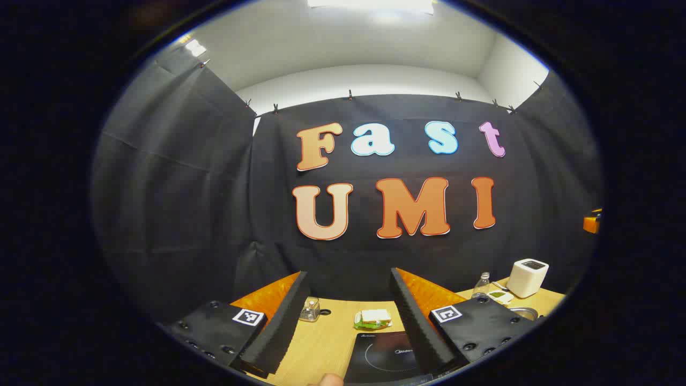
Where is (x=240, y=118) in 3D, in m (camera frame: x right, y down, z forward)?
(-0.649, -0.550, 0.840)

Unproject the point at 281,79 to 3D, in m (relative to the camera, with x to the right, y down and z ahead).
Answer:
(-0.758, -1.604, 1.545)

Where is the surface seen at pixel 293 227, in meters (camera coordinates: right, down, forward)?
(-0.260, 0.191, 0.851)

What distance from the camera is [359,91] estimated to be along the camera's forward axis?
1.010m

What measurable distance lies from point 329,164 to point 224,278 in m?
0.834

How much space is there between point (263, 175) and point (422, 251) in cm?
97.0

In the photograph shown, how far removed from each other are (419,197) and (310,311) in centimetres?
70.4

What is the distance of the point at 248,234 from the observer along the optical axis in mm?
807

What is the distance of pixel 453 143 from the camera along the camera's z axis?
754 millimetres

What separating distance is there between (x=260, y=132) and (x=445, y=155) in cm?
116.1

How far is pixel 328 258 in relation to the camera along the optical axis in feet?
2.543

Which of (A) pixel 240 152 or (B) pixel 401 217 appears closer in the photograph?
(B) pixel 401 217

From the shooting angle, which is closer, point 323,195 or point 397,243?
point 397,243

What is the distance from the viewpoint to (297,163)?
93.0 centimetres

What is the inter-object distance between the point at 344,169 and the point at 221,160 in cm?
64.0

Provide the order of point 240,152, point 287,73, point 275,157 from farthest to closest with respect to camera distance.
point 287,73
point 275,157
point 240,152

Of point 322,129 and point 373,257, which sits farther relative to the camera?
point 322,129

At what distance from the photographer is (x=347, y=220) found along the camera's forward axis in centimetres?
79.1

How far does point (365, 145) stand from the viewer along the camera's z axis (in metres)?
0.867

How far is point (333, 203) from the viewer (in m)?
0.824

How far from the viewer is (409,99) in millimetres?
885

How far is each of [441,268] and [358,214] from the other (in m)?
0.520

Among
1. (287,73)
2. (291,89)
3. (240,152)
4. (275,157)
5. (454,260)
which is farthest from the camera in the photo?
(287,73)
